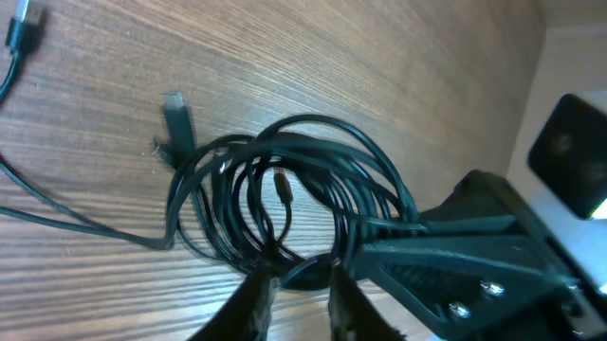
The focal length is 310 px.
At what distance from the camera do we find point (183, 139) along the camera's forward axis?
24.0 centimetres

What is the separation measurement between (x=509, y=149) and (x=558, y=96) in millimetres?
166

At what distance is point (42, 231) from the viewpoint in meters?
0.194

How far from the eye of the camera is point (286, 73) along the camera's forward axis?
290mm

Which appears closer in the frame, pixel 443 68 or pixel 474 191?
pixel 474 191

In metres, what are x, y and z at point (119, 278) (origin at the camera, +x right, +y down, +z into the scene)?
(-0.140, 0.081, 0.230)

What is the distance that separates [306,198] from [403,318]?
15.20 inches

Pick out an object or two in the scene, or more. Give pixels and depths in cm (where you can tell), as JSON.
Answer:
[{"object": "coiled cables", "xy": [284, 193]}, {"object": "small plug", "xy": [175, 110], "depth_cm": 23.2}]

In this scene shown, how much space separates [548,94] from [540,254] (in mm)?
838

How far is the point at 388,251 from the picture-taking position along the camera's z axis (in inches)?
5.23

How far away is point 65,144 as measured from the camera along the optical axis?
19.3 cm

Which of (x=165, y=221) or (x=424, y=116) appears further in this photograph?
(x=424, y=116)

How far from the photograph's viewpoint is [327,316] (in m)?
0.414

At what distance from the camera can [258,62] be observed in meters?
0.269

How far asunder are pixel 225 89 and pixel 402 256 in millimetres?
192

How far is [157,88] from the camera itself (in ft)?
0.723

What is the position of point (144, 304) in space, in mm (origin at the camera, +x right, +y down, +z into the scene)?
(-130, 108, 247)

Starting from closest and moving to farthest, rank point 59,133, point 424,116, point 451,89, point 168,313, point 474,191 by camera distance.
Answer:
point 474,191, point 59,133, point 168,313, point 424,116, point 451,89
